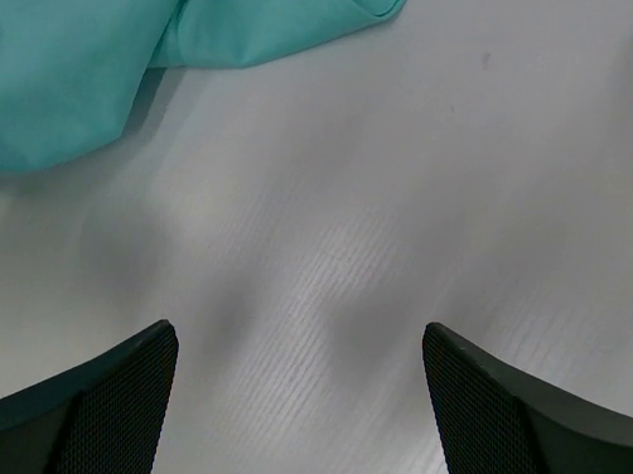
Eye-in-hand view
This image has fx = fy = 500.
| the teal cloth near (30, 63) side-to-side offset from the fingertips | left 13.2 centimetres |
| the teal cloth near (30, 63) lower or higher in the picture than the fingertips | higher |
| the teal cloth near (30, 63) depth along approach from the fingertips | 15.0 centimetres |
